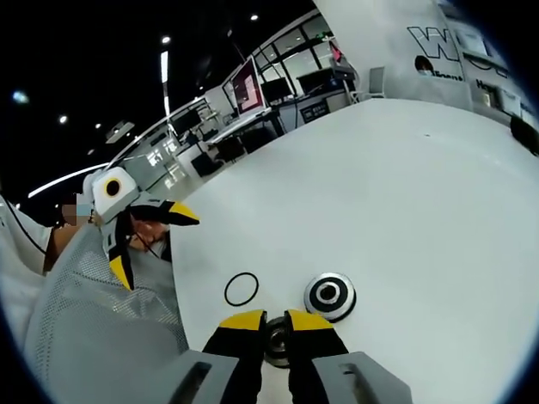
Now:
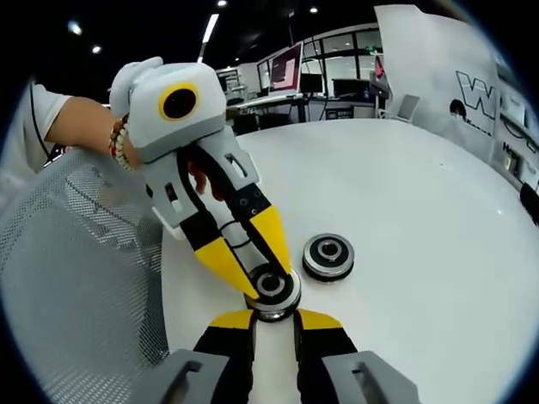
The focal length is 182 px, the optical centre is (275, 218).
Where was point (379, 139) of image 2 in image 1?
[358, 130]
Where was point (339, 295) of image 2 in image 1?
[348, 330]
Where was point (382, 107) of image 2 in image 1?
[353, 88]
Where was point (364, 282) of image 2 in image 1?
[370, 311]
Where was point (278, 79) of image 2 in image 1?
[243, 100]
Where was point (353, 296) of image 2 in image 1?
[362, 328]
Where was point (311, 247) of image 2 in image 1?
[310, 295]
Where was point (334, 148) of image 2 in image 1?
[316, 158]
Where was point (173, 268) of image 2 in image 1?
[194, 334]
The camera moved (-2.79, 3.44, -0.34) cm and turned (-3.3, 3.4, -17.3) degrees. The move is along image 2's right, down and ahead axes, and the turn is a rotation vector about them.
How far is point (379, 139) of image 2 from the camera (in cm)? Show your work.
Match in image 1: (358, 130)
Lens distortion: too large to triangulate
Estimated depth ≈ 42.3 cm
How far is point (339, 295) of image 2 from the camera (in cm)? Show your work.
Match in image 1: (348, 330)
Lens distortion: too large to triangulate
Estimated depth ≈ 12.9 cm
